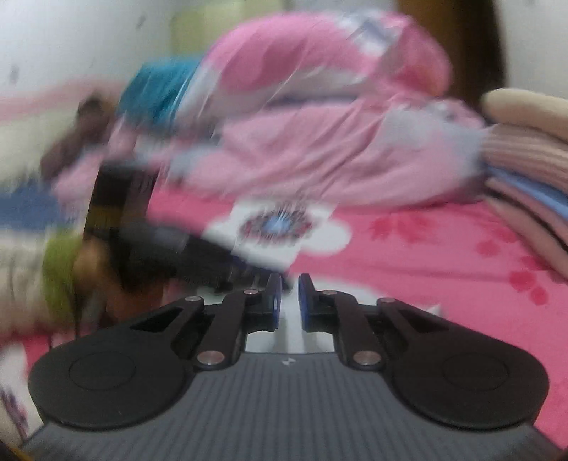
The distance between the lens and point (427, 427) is 33 millimetres.
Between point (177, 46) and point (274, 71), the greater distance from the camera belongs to point (177, 46).
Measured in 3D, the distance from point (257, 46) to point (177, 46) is 1977 millimetres.
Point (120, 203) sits 194 millimetres from the camera.
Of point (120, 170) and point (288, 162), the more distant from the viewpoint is point (288, 162).
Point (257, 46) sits 525 millimetres from the camera.
